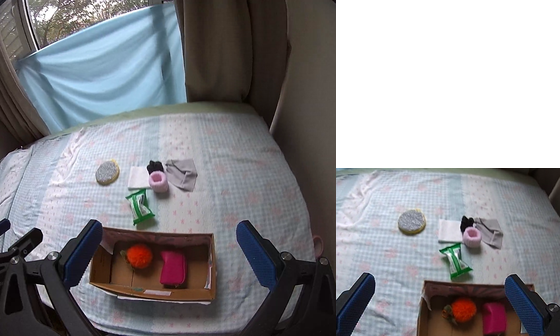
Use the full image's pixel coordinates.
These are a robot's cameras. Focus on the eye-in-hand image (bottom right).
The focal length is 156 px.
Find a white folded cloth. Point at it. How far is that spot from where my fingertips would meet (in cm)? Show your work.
Where the fingertips would meet: pixel (440, 272), depth ~ 13.1 cm
White folded cloth: pixel (449, 231), depth ~ 56.9 cm
Ahead = object depth - fingertip depth = 56.9 - 13.1 = 43.8 cm
Right of the fingertips ~ 3.2 cm
Down from the fingertips ~ -3.7 cm
Total distance = sqrt(ahead**2 + right**2 + down**2) = sqrt(43.8**2 + 3.2**2 + (-3.7)**2) = 44.1 cm
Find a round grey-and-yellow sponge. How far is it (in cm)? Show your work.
Location: (411, 222)
Opposite edges: (398, 227), (424, 217)
Apparent size = sqrt((424 - 398)**2 + (227 - 217)**2) = 28 px
Actual size ~ 10.7 cm
Distance = focal length * actual size / apparent size = 156 * 10.7 / 28 = 59.6 cm
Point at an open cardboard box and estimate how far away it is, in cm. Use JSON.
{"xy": [425, 335], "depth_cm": 33.4}
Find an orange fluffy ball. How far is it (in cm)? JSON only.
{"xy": [462, 309], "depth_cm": 36.1}
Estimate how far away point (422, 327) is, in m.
0.321
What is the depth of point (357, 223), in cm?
57.0
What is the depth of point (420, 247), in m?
0.527
